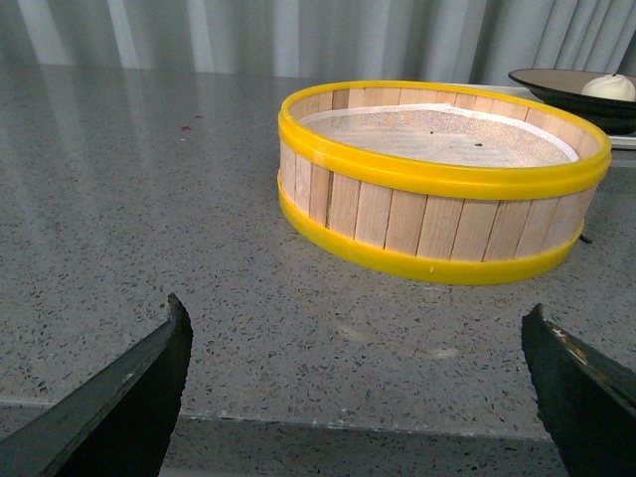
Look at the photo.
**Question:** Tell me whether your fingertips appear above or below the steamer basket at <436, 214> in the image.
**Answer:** below

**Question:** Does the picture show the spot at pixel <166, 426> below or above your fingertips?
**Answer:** below

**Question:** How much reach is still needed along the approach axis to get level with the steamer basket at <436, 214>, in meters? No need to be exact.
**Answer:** about 0.11 m

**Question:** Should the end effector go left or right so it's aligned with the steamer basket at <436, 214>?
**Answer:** right

